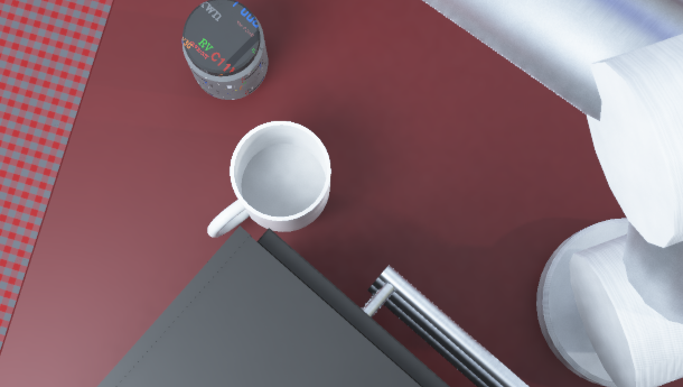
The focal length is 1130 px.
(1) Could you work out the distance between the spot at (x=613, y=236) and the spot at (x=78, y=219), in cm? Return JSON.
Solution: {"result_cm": 46}
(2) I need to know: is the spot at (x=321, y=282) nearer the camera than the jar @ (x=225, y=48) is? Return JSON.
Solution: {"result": true}
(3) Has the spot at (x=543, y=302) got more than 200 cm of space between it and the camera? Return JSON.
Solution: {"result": false}
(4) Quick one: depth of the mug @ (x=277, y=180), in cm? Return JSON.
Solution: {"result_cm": 98}
